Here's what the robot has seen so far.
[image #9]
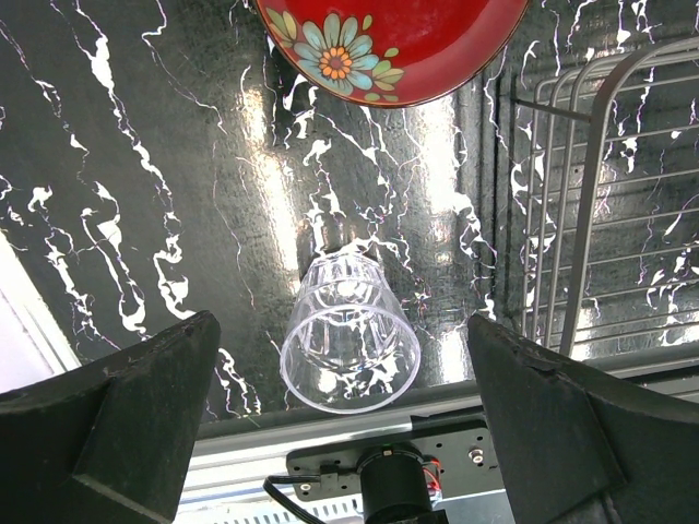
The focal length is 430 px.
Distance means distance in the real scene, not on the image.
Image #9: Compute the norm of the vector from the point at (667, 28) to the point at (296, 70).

0.231m.

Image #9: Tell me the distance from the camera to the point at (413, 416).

0.414m.

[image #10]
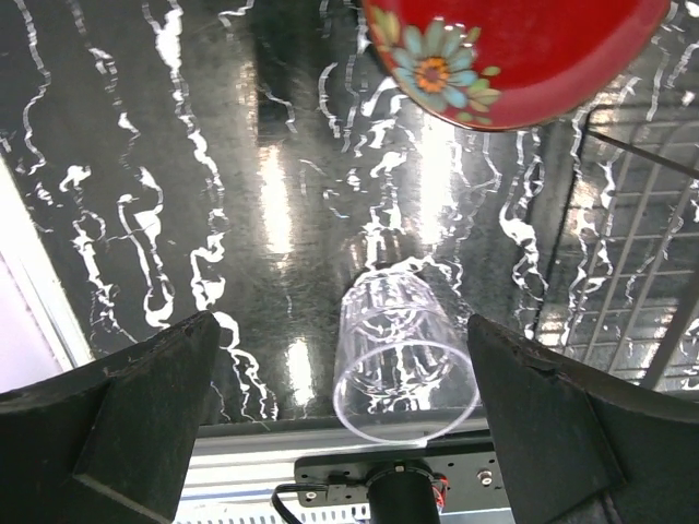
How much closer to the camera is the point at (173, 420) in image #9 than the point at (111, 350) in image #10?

0.214m.

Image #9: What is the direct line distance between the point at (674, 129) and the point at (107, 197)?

0.391m.

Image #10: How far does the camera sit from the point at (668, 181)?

0.279m.

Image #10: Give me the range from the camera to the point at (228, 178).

0.260m.

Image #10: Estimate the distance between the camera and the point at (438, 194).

0.274m.

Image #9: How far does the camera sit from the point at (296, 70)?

0.259m.

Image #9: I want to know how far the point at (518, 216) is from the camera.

0.314m.

